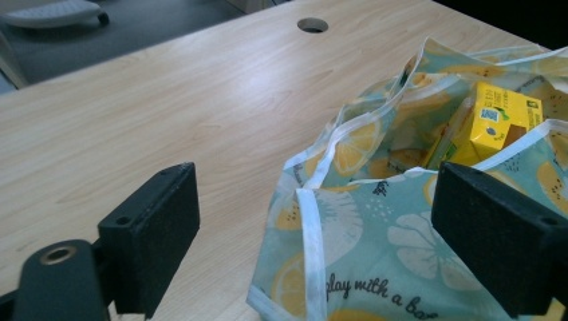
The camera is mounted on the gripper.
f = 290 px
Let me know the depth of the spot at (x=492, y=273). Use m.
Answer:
0.071 meters.
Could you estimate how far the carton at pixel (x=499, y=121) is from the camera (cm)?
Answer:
17.1 centimeters.
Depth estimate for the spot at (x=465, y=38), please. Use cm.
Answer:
45.0 centimeters.
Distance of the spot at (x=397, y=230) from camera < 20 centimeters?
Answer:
Yes.
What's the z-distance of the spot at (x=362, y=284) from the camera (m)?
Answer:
0.093 meters.
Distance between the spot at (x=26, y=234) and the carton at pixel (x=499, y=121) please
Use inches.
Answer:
13.6 inches.
